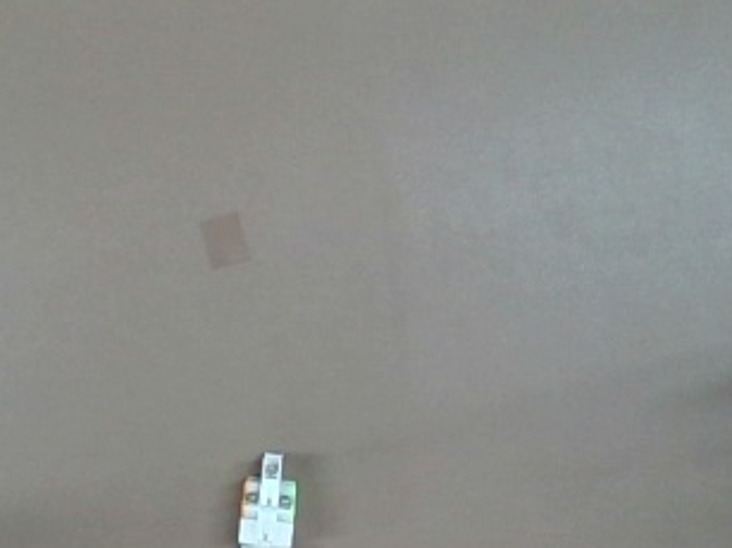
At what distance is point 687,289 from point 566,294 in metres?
0.07

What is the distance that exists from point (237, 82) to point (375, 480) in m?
0.24

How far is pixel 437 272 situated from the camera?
1.808 feet

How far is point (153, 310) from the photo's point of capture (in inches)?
21.00

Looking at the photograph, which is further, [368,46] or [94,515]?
[368,46]

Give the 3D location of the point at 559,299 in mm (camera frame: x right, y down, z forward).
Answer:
(109, 16, 557)

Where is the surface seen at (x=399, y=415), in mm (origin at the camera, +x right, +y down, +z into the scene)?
(19, 84, 543)

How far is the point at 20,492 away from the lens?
51.8 cm

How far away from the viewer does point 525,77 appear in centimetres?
56.3

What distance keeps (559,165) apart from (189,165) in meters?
0.21

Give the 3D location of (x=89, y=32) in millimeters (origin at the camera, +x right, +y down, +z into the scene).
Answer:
(-162, -141, 541)

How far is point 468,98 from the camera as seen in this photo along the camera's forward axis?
1.835 ft

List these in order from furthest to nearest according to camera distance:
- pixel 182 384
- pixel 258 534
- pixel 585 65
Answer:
pixel 585 65
pixel 182 384
pixel 258 534

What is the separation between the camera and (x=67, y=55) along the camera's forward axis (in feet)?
1.77

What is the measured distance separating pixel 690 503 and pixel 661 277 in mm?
132

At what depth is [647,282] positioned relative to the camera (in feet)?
1.84

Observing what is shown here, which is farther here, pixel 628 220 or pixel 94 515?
pixel 628 220

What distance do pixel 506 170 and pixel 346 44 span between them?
0.384ft

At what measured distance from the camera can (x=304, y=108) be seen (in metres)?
0.55

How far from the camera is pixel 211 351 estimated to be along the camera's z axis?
53.5cm

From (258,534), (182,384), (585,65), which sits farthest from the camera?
(585,65)

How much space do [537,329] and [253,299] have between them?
165 millimetres

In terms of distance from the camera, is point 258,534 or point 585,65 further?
point 585,65
